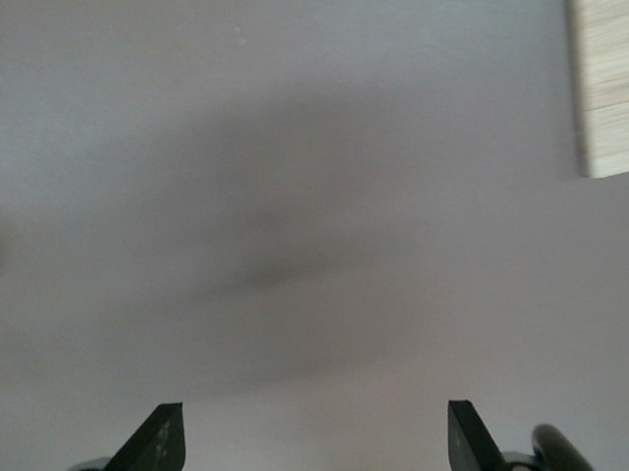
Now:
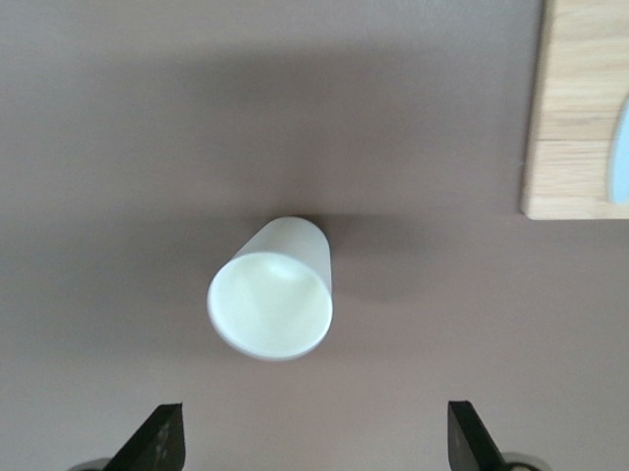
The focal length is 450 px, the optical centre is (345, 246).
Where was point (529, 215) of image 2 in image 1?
[594, 175]
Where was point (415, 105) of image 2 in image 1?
[478, 107]
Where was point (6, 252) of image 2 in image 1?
[153, 308]
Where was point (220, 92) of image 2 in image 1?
[316, 133]
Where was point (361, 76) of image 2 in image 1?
[430, 94]
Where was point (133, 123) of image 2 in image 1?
[248, 175]
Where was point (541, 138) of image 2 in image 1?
[591, 108]
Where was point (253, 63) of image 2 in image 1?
[340, 104]
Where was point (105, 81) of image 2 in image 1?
[223, 146]
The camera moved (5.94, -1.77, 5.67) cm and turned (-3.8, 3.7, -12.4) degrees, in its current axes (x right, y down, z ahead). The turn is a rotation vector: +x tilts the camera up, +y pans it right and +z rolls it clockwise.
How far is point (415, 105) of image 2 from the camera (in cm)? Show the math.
In image 1: (478, 107)
Lens distortion: small
Without the rotation = (478, 107) rotated by (3.8, -3.7, 12.4) degrees = (479, 106)
Disparity in x = 479 − 415 = 64 px
Pixels from centre = 479 − 345 = 134 px
Depth = (focal length × move right − pixels from centre × move ahead) ÷ disparity = (450 × 5.94 − 134 × 5.67) ÷ 64 = (2673 − 759.78) ÷ 64 = 1913.22 ÷ 64 = 29.9 cm
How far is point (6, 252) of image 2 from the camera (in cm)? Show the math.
In image 1: (153, 308)
Lens distortion: small
Without the rotation = (153, 308) rotated by (3.8, -3.7, 12.4) degrees = (113, 233)
Disparity in x = 113 − 6 = 107 px
Pixels from centre = 113 − 345 = -232 px
Depth = (focal length × move right − pixels from centre × move ahead) ÷ disparity = (450 × 5.94 − (-232) × 5.67) ÷ 107 = (2673 − (-1315.44)) ÷ 107 = 3988.44 ÷ 107 = 37.3 cm
